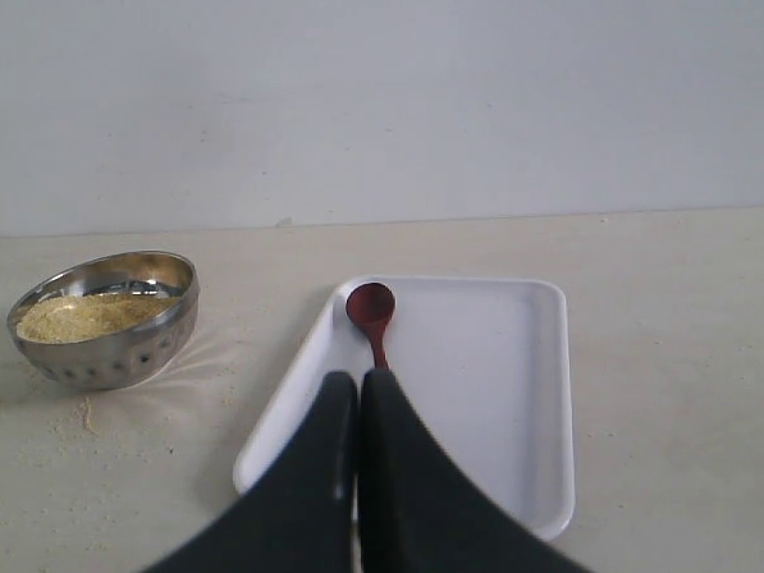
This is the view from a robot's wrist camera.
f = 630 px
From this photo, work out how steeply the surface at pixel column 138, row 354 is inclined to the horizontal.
67°.
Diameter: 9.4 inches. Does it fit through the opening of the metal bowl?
No.
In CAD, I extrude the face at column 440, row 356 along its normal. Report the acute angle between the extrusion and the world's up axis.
0°.
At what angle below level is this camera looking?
30°.
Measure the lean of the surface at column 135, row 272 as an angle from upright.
37°.
